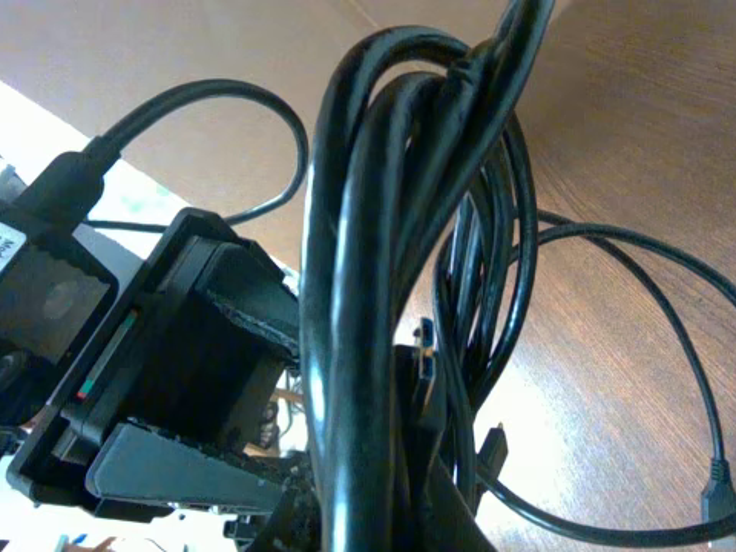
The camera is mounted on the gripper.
Prompt: Compute the norm of the vector from the spot at (523, 402) to the spot at (351, 215). In inches, please.
Response: Between the spot at (523, 402) and the spot at (351, 215), the distance is 17.2 inches.

Prompt: Compute the norm of the vector from the spot at (213, 66) to the spot at (693, 155). In inches, please.
Response: Between the spot at (213, 66) and the spot at (693, 155), the distance is 25.0 inches.

Prompt: Compute the norm of the vector from the spot at (220, 425) to the spot at (443, 83). In inches, please.
Response: Between the spot at (220, 425) and the spot at (443, 83), the distance is 5.6 inches.

